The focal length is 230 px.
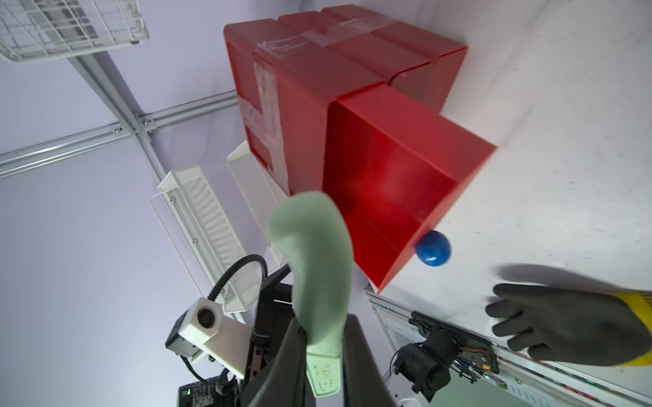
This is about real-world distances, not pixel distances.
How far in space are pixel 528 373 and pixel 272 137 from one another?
1.921 feet

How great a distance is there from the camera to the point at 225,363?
0.237 metres

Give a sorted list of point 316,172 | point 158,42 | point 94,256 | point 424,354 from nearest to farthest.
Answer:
1. point 316,172
2. point 158,42
3. point 424,354
4. point 94,256

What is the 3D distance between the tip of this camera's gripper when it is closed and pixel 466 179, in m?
0.114

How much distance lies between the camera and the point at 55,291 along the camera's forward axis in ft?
1.611

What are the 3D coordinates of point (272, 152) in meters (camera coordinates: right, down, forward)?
(-0.069, -0.061, 0.322)

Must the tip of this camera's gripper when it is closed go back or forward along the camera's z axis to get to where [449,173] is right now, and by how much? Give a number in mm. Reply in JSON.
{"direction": "forward", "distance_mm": 43}

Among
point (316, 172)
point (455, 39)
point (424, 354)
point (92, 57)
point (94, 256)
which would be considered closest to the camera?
point (316, 172)

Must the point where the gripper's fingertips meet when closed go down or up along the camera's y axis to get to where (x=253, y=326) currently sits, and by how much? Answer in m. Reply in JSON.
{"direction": "down", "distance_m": 0.087}

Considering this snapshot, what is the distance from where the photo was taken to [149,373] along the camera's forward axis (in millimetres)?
546

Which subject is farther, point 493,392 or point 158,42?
point 493,392

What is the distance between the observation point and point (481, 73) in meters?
0.278

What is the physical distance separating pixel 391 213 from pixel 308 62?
0.607 ft

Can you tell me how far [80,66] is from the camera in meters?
0.339

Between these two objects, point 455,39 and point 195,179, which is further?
point 195,179

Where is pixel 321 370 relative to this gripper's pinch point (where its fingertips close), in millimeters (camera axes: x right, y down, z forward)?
(-1, -3, -27)

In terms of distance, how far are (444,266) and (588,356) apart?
204 mm

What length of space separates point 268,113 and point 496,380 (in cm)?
64.8

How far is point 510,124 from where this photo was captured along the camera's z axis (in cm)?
27.7

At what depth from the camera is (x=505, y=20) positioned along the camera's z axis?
242 millimetres

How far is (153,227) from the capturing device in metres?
0.570

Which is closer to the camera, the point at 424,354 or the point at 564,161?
the point at 564,161

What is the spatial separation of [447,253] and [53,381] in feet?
2.595

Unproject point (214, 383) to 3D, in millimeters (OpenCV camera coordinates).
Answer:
(-124, 199, 264)

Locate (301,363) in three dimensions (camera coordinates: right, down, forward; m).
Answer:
(-0.006, 0.044, 0.065)

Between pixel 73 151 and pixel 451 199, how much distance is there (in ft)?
2.438

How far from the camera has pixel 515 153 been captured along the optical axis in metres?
0.286
